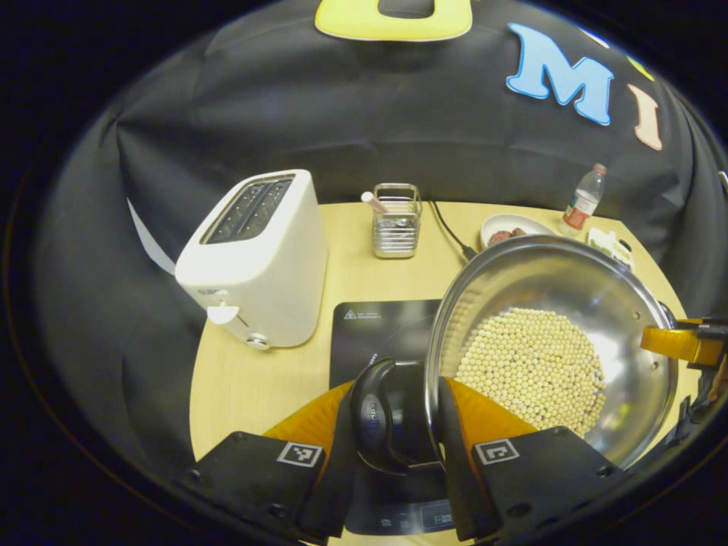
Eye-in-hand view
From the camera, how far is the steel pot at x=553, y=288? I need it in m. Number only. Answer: 0.194
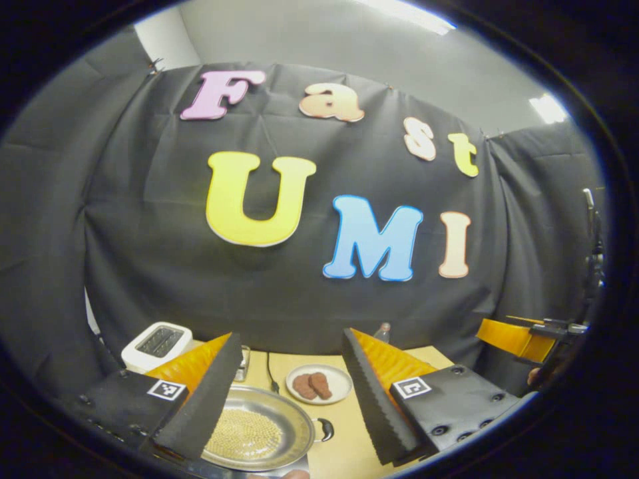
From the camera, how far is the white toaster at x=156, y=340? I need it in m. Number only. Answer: 0.375
